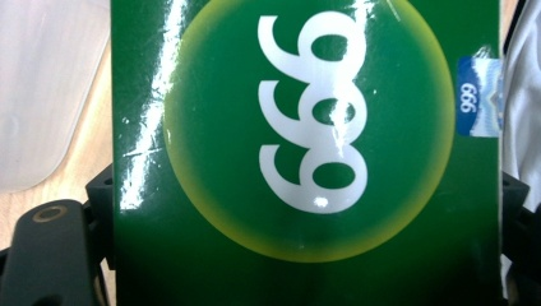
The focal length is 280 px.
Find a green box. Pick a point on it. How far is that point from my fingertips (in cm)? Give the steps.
Where the fingertips would meet: at (295, 168), depth ~ 11.2 cm
Green box: at (306, 188), depth ~ 6.5 cm
Ahead = object depth - fingertip depth = 6.5 - 11.2 = -4.7 cm
Right of the fingertips ~ -0.2 cm
Down from the fingertips ~ 0.2 cm
Straight-line distance = sqrt(ahead**2 + right**2 + down**2) = sqrt((-4.7)**2 + (-0.2)**2 + 0.2**2) = 4.7 cm
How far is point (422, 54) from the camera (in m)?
0.07
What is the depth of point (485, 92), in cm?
6.5
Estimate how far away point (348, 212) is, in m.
0.07
